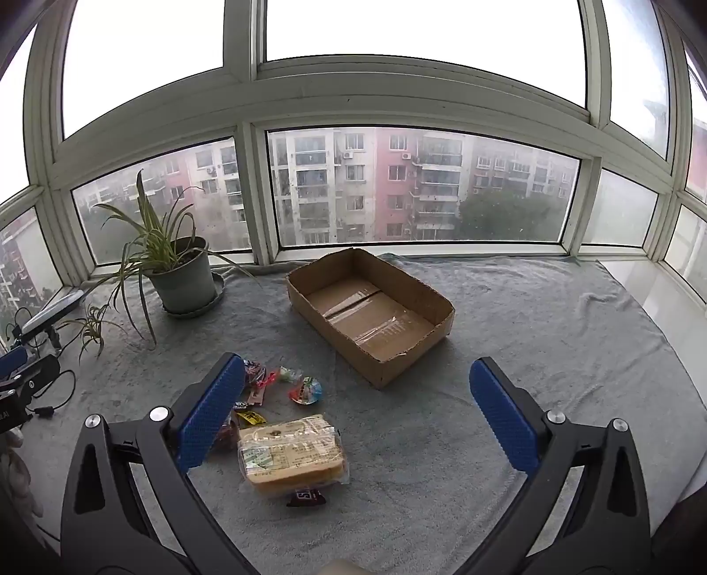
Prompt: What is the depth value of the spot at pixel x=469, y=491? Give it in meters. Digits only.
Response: 0.219

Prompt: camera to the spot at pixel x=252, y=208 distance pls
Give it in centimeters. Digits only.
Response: 51.7

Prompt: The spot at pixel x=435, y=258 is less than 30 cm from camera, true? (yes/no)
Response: No.

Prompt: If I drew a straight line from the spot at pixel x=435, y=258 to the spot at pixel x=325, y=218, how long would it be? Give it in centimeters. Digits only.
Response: 27.6

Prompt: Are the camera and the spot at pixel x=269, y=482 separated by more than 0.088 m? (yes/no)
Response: Yes.

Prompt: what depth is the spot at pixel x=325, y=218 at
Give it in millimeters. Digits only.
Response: 610

